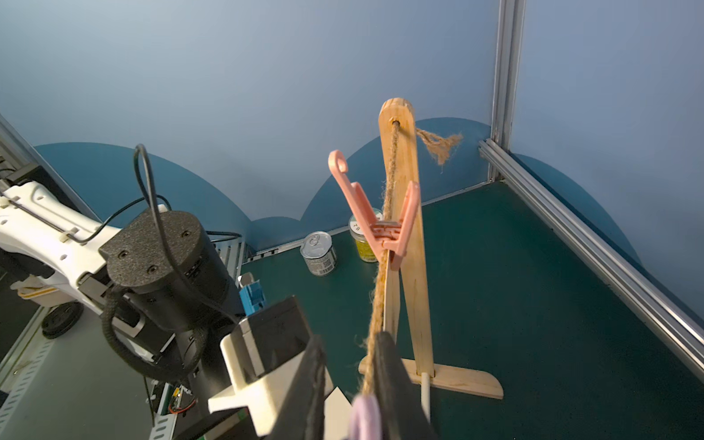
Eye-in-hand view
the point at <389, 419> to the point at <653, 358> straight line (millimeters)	633
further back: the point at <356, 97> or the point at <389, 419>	point at <356, 97>
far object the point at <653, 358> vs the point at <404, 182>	point at <653, 358>
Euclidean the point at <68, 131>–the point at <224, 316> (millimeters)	651
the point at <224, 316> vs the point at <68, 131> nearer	point at <224, 316>
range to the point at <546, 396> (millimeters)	488
